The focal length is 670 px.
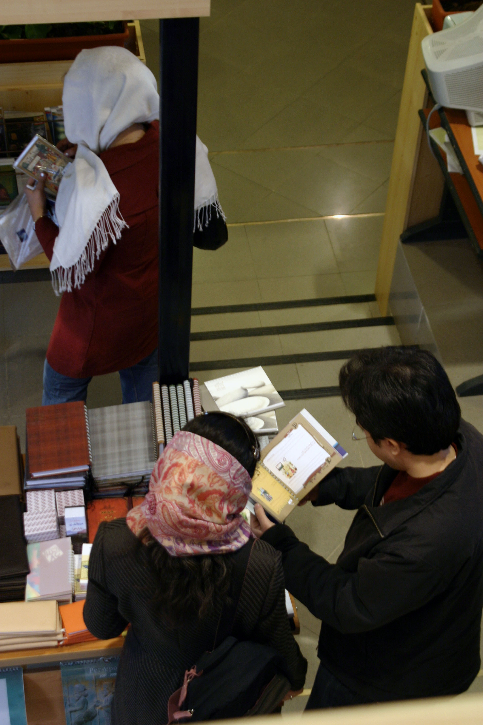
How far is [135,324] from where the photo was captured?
2.74 m

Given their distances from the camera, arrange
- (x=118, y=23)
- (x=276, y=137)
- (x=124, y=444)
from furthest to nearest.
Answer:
(x=276, y=137)
(x=118, y=23)
(x=124, y=444)

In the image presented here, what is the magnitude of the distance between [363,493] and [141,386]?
1.31m

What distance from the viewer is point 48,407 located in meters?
2.48

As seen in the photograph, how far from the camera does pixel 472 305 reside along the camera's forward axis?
3.90m

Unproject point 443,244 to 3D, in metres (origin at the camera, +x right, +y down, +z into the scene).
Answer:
(1.25, -0.73, 4.12)

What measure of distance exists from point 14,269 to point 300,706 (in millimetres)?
2240

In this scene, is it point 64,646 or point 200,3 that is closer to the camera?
point 200,3

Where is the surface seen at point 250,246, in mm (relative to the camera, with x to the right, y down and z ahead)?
(65, -849, 4898)

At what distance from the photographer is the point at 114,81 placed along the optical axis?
2.23 meters

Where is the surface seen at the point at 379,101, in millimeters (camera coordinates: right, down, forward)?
(1255, -2370, 6043)

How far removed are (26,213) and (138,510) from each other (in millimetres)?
1748

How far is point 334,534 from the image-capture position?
3.40 meters

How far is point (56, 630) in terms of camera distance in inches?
79.4

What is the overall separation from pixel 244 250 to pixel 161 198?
2858mm

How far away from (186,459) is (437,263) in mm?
2963

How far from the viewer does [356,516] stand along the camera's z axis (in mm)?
1814

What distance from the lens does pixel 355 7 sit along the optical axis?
7066 millimetres

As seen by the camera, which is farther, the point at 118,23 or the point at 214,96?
the point at 214,96

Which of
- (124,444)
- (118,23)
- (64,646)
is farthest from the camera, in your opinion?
(118,23)

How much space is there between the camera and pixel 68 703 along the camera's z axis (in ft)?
6.81

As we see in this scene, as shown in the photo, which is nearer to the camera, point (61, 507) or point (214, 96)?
point (61, 507)

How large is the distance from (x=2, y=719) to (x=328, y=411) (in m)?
2.41
